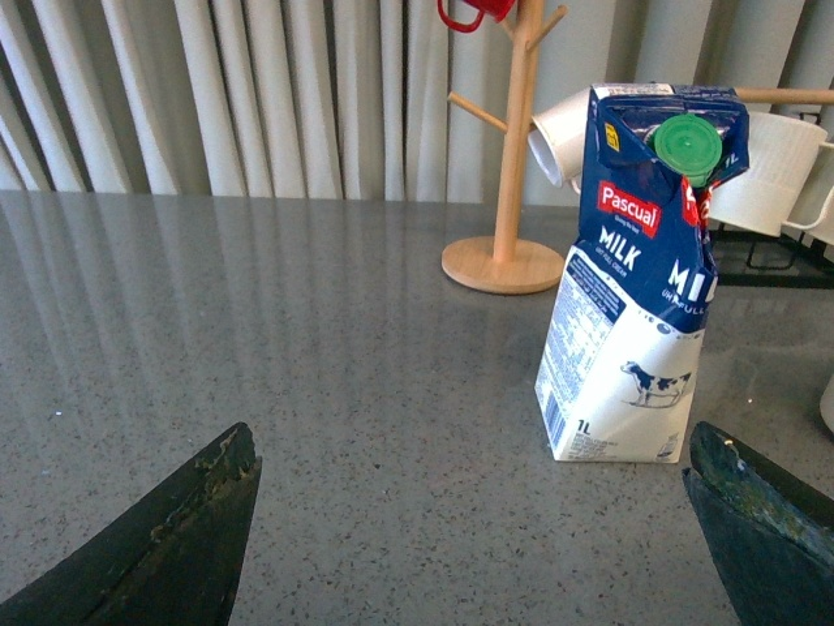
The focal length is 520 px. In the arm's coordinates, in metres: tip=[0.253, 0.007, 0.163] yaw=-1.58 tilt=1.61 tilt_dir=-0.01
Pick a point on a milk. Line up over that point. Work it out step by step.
Milk: at (639, 281)
Spot straight below the gripper: below the image
Gap right in the image ≈ 0.100 m
Gap up in the image ≈ 0.151 m
Image right, in the arm's axes = (cos(yaw), sin(yaw)) = (cos(-1.58), sin(-1.58)) = (-0.009, -1.000)
Image up, in the arm's axes = (-sin(yaw), cos(yaw)) = (1.000, -0.009)
Move = gap right * image right + gap up * image up = 0.100 * (-0.009, -1.000) + 0.151 * (1.000, -0.009) = (0.150, -0.101) m
New position = tip + move = (0.253, 0.007) + (0.150, -0.101) = (0.403, -0.094) m
Distance to move = sqrt(0.150^2 + (-0.101)^2) = 0.181 m
Lined up before the move (within 0.02 m)? 0.181 >= 0.02, so no
